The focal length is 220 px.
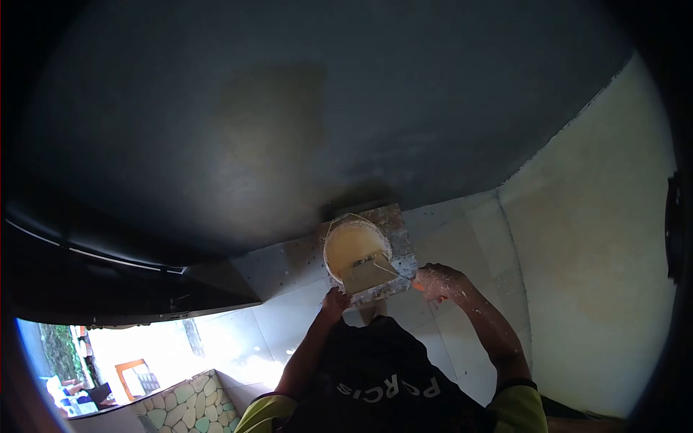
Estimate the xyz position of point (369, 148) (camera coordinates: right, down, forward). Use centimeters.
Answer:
(9.5, -27.8, 73.6)

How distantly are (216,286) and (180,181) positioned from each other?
4.008 ft

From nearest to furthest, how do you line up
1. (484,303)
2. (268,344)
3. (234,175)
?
1. (484,303)
2. (234,175)
3. (268,344)

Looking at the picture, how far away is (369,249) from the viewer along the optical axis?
98.1 centimetres

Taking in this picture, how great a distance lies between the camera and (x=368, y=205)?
1.155m

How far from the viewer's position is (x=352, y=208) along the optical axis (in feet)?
3.833

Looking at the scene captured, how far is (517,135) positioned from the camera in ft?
2.918

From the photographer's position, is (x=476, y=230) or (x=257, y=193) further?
(x=476, y=230)

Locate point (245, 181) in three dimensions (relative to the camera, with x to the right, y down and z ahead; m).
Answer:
(-0.365, -0.176, 0.771)

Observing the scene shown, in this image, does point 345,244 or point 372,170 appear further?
point 345,244

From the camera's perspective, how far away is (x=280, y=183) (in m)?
0.827

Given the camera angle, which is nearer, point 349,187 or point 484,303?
point 484,303

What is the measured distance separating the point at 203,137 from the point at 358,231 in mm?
727

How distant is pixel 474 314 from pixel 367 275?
51.5 centimetres

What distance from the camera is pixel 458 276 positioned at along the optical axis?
1.191 feet

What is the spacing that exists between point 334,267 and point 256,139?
602 millimetres

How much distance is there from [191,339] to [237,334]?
0.481 m

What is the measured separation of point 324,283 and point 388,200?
747mm

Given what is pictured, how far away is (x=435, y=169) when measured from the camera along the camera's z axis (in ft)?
3.409

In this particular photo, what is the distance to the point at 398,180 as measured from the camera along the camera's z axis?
3.387ft

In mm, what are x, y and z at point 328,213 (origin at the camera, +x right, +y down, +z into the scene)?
(-73, -82, 1210)

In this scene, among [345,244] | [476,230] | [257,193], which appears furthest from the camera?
[476,230]

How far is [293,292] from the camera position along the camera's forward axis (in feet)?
4.949
